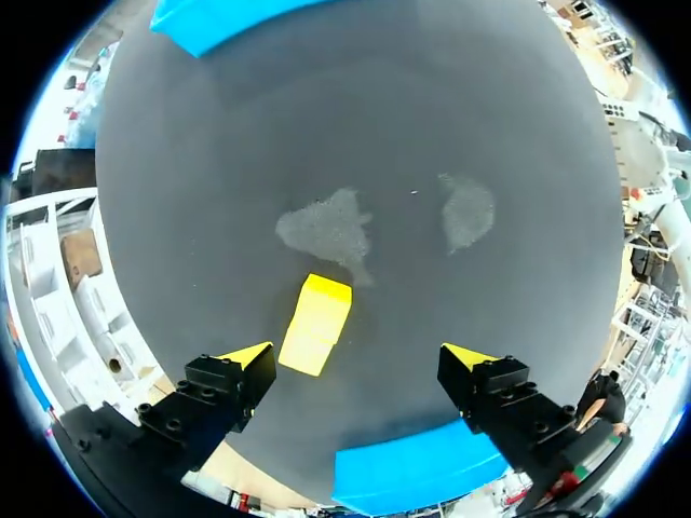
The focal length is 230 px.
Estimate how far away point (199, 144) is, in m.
0.127
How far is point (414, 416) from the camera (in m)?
0.197
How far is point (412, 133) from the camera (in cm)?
13.5
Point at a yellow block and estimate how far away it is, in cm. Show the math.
Pixel: (325, 301)
Endpoints: (292, 318), (339, 334)
Apparent size = sqrt((339 - 292)^2 + (334 - 318)^2) = 50 px
Actual size ≈ 3.1 cm
Distance from the camera = focal length * actual size / apparent size = 230 * 3.1 / 50 = 14.3 cm
